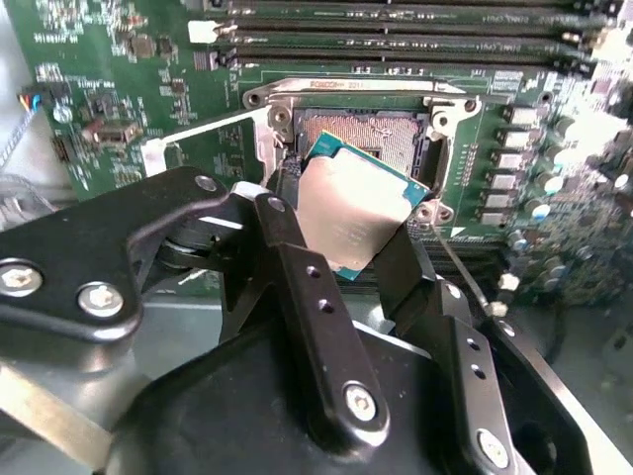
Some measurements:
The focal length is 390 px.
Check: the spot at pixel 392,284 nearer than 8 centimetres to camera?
no

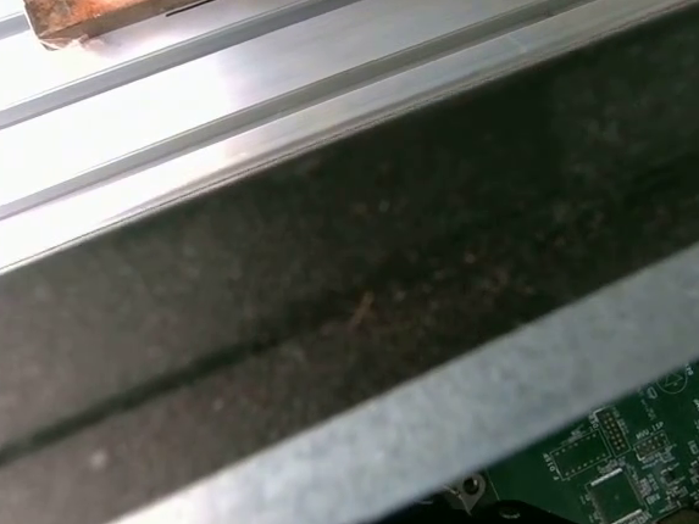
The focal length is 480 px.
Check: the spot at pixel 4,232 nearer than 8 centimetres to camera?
no

